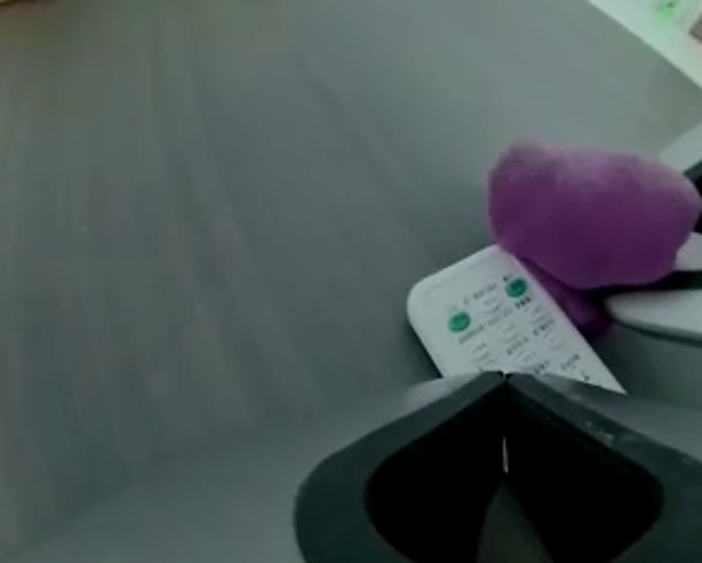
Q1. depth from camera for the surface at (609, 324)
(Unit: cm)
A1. Roughly 11.5 cm from the viewpoint.

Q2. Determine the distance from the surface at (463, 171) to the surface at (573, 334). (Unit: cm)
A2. Close to 10.7 cm.

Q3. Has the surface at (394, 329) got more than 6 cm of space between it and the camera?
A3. yes

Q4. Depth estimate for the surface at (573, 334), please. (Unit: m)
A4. 0.115 m from the camera.

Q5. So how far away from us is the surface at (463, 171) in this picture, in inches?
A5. Maybe 7.2 in.

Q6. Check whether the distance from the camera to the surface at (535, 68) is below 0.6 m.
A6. yes

